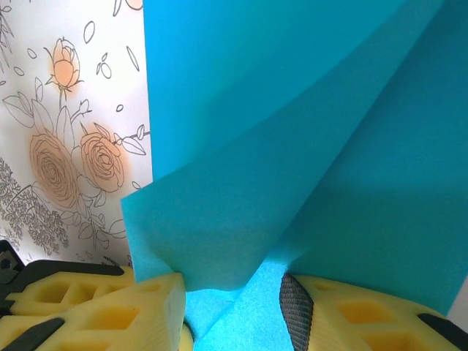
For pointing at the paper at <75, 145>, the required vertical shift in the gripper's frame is up.
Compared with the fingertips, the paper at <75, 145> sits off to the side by 71 millimeters left.
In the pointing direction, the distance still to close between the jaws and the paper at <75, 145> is 49 millimeters.
